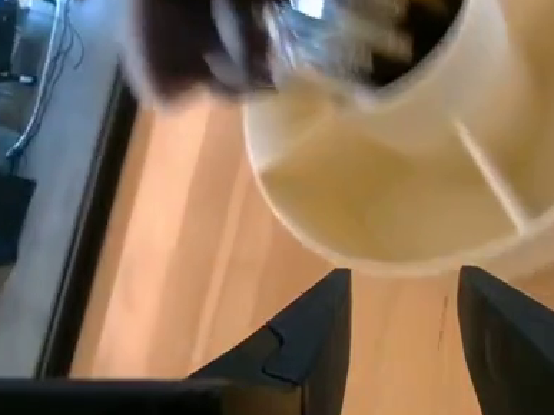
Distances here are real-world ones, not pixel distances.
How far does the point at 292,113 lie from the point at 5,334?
2.827m

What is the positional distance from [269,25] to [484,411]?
94mm

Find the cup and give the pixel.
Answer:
(506, 136)

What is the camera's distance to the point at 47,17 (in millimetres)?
3038

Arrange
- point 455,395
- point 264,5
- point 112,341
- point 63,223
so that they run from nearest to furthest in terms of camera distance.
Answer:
point 264,5, point 455,395, point 112,341, point 63,223

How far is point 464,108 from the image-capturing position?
4.93 inches

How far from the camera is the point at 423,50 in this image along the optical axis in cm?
12.5

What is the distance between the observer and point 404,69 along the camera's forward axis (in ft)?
0.409

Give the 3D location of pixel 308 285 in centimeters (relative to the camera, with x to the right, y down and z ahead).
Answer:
(1.9, 4.5, 26.9)

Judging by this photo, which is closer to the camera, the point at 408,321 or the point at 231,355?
the point at 231,355

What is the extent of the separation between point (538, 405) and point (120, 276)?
1.220ft

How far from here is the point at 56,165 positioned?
2.607m

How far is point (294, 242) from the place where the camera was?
0.284 m

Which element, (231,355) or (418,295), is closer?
(231,355)

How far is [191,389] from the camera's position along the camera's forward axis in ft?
0.122

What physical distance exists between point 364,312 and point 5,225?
9.332ft

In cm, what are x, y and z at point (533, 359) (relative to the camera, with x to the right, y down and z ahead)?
(3.8, 2.3, 6.4)

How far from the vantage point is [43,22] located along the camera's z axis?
305.4 cm
